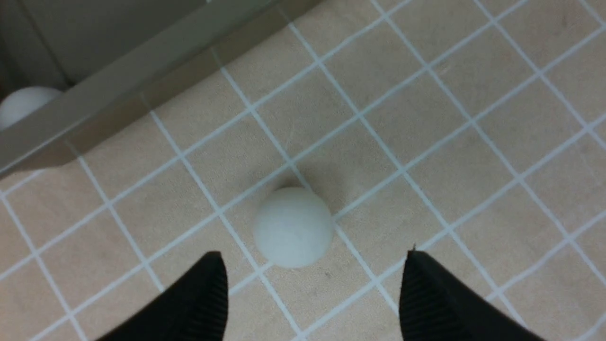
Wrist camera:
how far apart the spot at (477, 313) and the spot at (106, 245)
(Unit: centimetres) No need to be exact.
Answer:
21
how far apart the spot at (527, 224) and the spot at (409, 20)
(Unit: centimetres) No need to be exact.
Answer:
13
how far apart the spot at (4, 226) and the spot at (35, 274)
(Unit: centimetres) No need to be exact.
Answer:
3
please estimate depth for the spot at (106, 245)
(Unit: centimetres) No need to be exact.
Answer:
23
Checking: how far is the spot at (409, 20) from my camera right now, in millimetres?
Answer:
248
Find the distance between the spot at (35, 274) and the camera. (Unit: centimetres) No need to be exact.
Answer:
23
